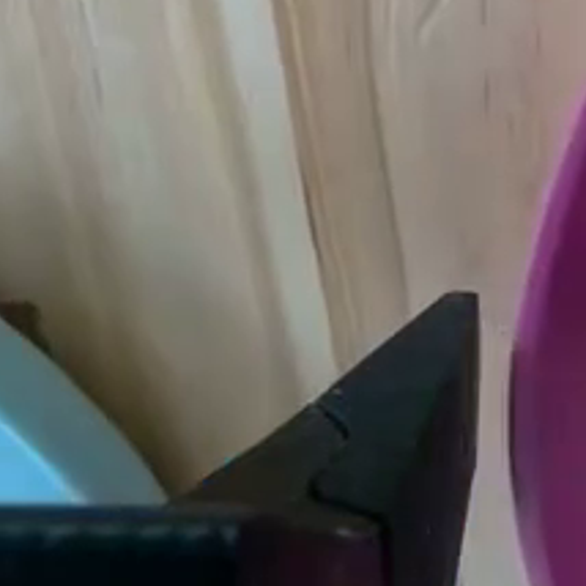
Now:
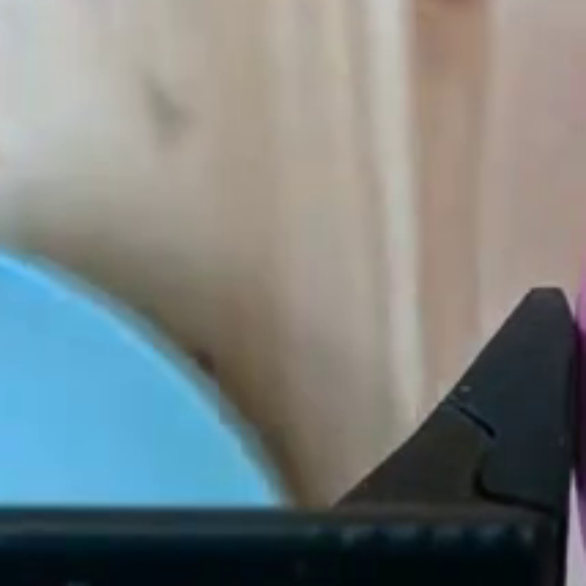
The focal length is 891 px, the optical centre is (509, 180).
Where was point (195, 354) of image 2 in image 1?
[11, 303]
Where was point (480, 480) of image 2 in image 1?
on the gripper
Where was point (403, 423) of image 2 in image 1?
[306, 391]
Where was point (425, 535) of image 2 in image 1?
on the gripper
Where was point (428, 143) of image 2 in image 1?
out of view
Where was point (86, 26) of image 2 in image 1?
out of view
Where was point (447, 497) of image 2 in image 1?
on the gripper
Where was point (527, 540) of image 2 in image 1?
on the gripper
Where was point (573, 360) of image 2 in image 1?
on the gripper
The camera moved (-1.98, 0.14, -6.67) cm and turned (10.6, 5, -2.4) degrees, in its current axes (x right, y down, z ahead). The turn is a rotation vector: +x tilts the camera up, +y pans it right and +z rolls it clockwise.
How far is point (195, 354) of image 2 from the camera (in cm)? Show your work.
In image 1: (11, 303)
Lens distortion: small
With the camera's turn undone = (11, 303) rotated by (-10.6, -5, 2.4) degrees = (-131, 464)
Shift in x = -131 − 195 = -326 px
Pixels from centre = -131 − 509 = -640 px
Depth = (focal length × move right − pixels from centre × move ahead) ÷ shift = (891 × (-1.98) − (-640) × (-6.67)) ÷ (-326) = (-1764.18 − 4268.8) ÷ (-326) = -6032.98 ÷ (-326) = 18.5 cm
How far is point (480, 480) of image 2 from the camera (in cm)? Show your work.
In image 1: it moves with the camera, so can't triangulate
Estimated depth ≈ 6.2 cm
